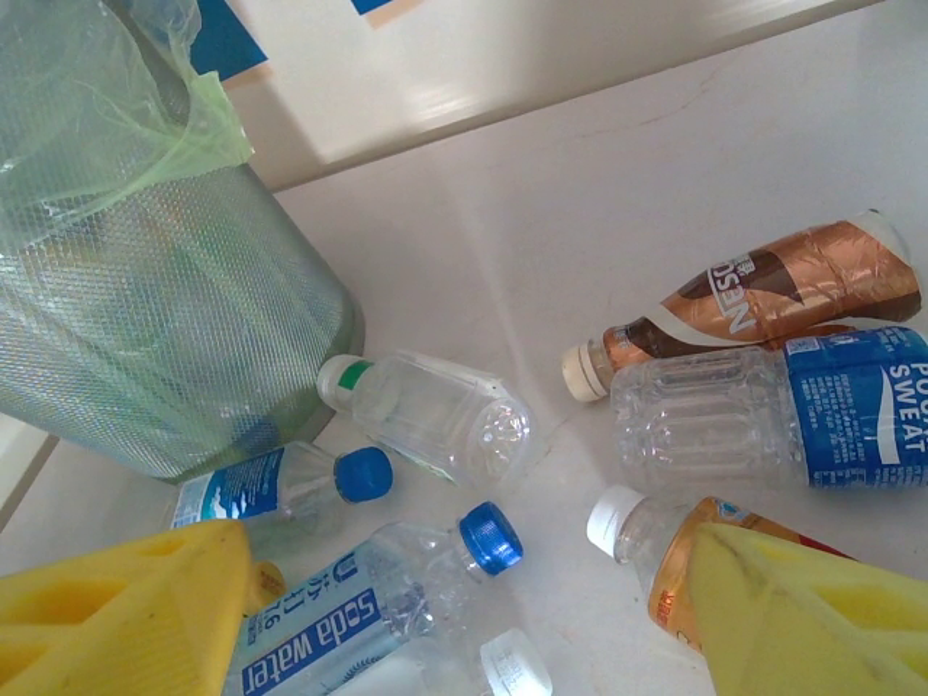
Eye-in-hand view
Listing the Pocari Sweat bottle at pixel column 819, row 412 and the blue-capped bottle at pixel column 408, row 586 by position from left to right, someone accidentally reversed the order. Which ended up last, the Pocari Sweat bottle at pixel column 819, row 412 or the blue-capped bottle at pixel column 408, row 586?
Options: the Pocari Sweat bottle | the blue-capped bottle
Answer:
the blue-capped bottle
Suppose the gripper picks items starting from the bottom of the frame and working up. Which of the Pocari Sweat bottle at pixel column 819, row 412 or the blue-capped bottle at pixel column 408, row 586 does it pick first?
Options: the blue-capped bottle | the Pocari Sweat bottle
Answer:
the blue-capped bottle
